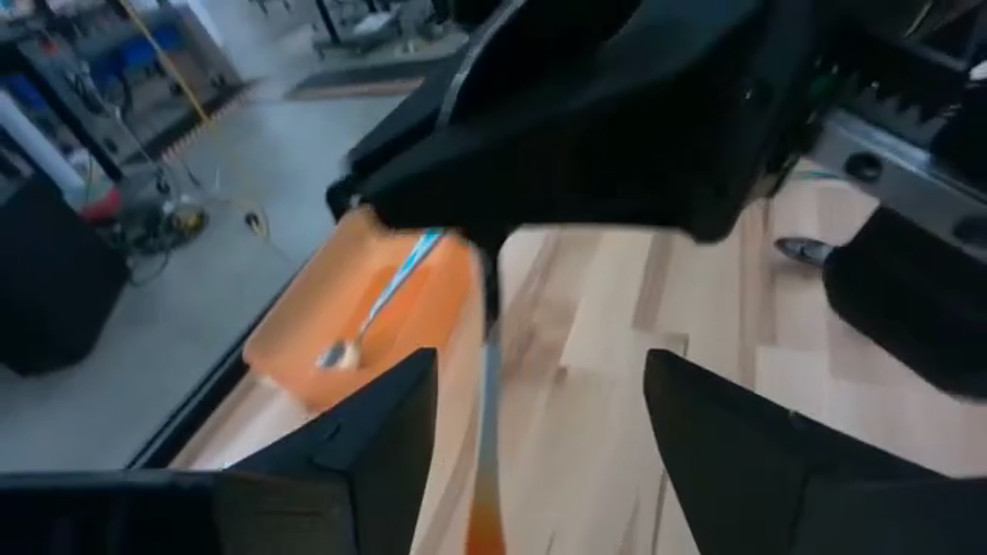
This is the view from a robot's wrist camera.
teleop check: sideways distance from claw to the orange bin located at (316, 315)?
0.170 m left, approximately.
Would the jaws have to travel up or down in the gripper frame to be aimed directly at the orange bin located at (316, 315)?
Go down.
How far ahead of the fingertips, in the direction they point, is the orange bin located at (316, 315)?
0.304 m forward.
